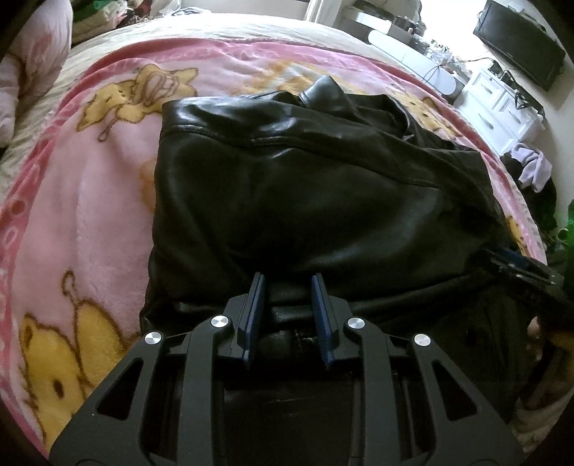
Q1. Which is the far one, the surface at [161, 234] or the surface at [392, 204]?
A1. the surface at [392, 204]

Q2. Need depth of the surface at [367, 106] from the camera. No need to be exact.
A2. around 28 cm

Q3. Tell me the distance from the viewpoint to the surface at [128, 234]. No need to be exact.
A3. around 13 cm

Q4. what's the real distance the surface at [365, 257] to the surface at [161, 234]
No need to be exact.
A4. around 12 cm

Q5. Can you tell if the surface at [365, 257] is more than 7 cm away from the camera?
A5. yes

